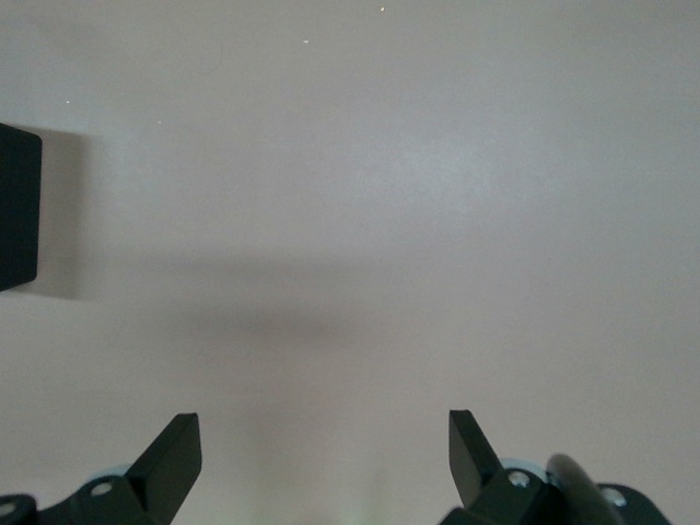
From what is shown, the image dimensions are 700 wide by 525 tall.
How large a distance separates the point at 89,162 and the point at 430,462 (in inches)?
27.45

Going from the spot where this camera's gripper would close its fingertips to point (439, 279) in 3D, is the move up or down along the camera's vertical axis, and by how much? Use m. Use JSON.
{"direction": "up", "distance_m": 0.037}

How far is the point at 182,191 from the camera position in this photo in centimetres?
62.7

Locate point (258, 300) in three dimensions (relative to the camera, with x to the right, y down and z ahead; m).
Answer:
(-0.143, 0.055, 0.644)

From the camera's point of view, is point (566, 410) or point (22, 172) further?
point (566, 410)

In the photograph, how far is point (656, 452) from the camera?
0.65m

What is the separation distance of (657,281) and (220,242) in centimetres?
64.8

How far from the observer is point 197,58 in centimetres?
60.0

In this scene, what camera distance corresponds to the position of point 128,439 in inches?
26.95

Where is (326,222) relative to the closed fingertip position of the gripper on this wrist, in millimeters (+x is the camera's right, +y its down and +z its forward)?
(-28, -121, 460)

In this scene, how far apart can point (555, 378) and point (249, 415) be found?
18.76 inches

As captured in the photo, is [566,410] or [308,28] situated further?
[566,410]

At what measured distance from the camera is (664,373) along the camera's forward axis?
63.1 cm

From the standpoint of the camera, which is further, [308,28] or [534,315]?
[534,315]

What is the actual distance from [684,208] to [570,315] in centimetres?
21.8

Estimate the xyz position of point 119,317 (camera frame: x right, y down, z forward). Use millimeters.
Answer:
(-365, 84, 658)

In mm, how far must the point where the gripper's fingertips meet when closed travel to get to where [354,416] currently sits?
530

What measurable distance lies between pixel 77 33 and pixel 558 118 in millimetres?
696

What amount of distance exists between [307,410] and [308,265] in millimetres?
231

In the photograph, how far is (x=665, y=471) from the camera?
2.140 ft

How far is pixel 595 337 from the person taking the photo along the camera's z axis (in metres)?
0.63

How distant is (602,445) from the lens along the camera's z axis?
2.136ft

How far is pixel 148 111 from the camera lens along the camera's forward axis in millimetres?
613

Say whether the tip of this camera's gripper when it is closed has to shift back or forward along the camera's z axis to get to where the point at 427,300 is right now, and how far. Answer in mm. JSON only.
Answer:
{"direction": "forward", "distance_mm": 469}

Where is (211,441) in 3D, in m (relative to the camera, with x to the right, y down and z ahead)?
(-0.228, 0.286, 0.678)
